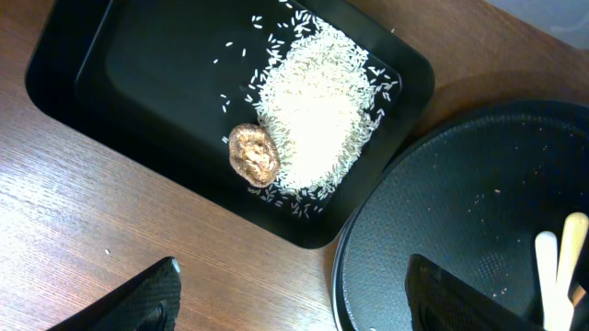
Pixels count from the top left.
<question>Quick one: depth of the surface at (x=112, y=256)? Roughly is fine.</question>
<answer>29 cm or so.</answer>
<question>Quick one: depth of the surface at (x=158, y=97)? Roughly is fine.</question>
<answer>26 cm or so.</answer>
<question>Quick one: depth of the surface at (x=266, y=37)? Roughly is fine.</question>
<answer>25 cm or so.</answer>
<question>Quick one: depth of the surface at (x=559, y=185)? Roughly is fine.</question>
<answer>31 cm or so.</answer>
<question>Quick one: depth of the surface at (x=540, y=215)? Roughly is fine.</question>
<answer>31 cm or so.</answer>
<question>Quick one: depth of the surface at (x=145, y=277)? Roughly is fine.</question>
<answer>8 cm or so.</answer>
